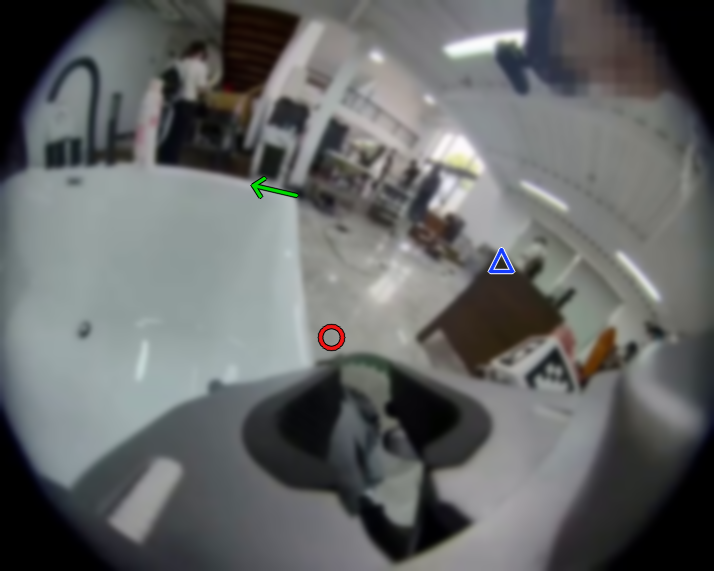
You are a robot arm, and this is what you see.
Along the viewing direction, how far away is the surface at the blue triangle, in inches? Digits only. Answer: 27.7
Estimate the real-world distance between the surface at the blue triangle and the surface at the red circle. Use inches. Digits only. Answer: 37.2
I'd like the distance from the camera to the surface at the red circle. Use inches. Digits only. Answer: 31.8
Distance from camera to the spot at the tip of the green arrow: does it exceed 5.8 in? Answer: Yes.
